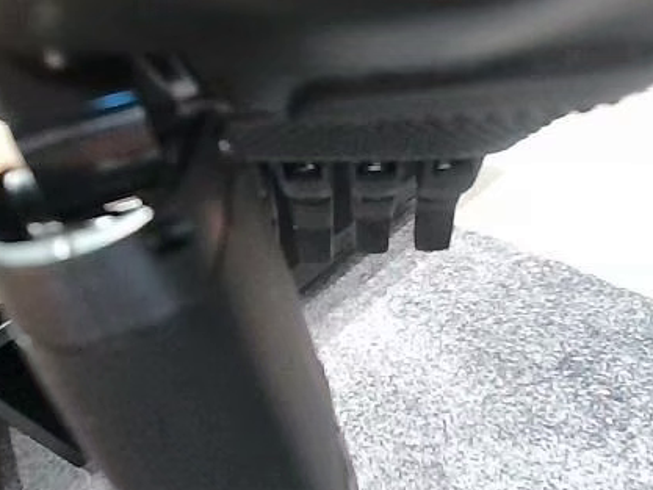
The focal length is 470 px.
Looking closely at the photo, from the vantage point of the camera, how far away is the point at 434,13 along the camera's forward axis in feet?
0.169

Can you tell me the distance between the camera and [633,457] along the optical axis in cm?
37.8

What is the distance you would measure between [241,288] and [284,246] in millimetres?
48

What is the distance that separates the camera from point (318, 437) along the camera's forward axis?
0.085 meters

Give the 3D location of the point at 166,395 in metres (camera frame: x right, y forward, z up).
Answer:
(-0.023, 0.066, -0.022)

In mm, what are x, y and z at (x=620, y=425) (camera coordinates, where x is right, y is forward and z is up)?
(256, 400, -157)

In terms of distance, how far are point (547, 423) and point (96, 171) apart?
455mm

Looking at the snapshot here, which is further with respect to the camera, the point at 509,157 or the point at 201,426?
the point at 509,157

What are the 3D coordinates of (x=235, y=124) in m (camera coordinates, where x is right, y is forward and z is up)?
(-0.012, 0.065, 0.016)

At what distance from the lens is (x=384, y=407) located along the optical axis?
0.463 m

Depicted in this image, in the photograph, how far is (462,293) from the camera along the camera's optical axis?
549mm

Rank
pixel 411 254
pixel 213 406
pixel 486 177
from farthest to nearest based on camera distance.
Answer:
pixel 486 177 → pixel 411 254 → pixel 213 406

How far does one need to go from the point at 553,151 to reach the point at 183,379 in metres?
0.751

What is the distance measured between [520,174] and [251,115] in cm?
69.2

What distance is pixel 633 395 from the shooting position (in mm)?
415

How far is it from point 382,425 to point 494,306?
0.613 ft

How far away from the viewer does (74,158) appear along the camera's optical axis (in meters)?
0.060

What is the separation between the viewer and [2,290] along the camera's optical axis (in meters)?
0.060

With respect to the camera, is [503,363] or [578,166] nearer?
[503,363]

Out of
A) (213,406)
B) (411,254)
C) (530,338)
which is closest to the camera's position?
(213,406)

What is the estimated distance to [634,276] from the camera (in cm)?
51.0

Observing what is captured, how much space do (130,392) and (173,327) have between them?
0.46 inches

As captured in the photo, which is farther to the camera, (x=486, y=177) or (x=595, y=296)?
(x=486, y=177)
